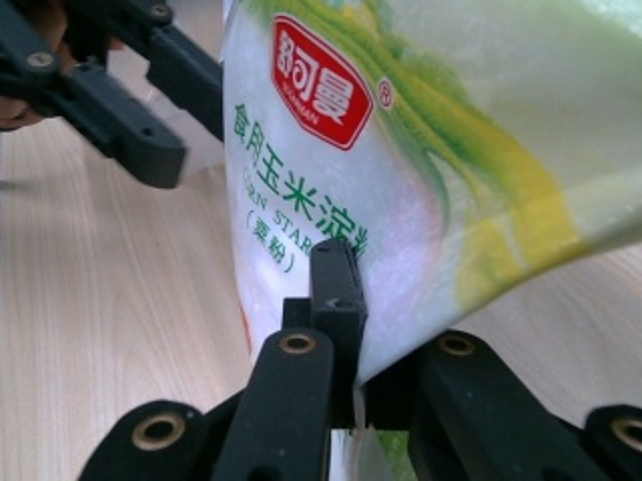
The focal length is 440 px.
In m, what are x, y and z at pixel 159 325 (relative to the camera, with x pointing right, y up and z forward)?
(-0.083, -0.044, 0.221)

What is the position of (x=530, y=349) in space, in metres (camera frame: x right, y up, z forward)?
(0.088, -0.046, 0.185)

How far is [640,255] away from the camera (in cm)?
20.6

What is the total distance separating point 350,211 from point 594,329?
143 millimetres

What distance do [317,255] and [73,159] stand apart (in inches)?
12.20

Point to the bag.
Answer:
[404,191]

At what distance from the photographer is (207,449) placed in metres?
0.054

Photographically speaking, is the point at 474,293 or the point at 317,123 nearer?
the point at 474,293

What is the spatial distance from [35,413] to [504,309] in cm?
22.3

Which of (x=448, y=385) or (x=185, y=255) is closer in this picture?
(x=448, y=385)

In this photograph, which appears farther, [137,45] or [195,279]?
[195,279]

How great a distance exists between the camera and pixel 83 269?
10.02 inches

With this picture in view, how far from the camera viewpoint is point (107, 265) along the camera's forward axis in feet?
0.833

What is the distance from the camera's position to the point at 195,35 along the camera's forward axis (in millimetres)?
354

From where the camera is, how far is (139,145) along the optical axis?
0.421ft

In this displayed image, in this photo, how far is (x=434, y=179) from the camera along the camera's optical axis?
0.269ft

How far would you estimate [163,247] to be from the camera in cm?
25.7

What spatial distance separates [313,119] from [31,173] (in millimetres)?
314
